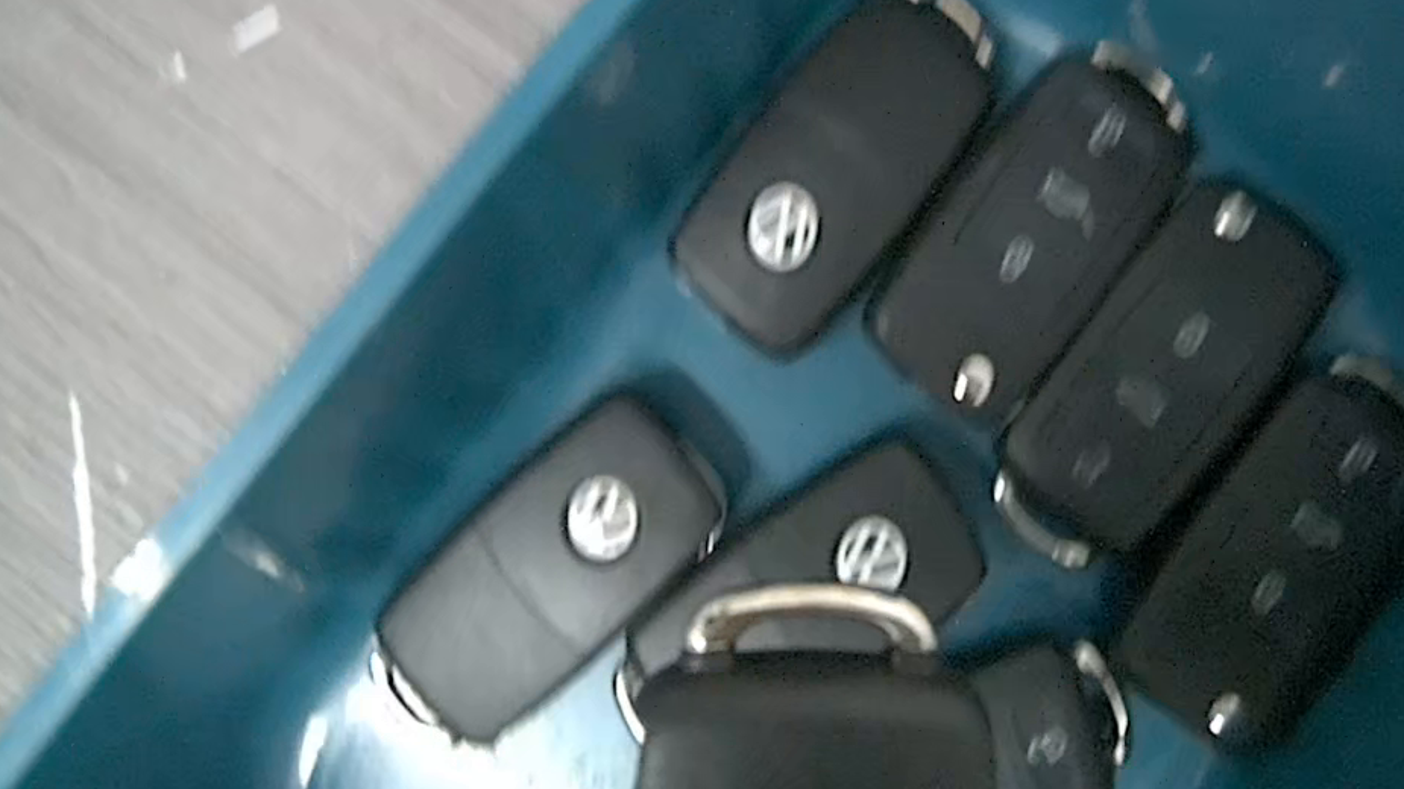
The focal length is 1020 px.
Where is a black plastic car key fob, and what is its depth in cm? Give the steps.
Location: (1149, 398)
Edges: (1043, 543), (1284, 214)
Size in the image = √((1284 − 1043)² + (543 − 214)²) = 408 px
Physical size ≈ 6.5 cm
Depth = focal length × physical size / size in the image = 1020 × 6.5 / 408 = 16.2 cm
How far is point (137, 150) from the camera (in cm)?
19.7
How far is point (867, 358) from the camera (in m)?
0.186
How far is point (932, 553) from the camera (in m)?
0.169
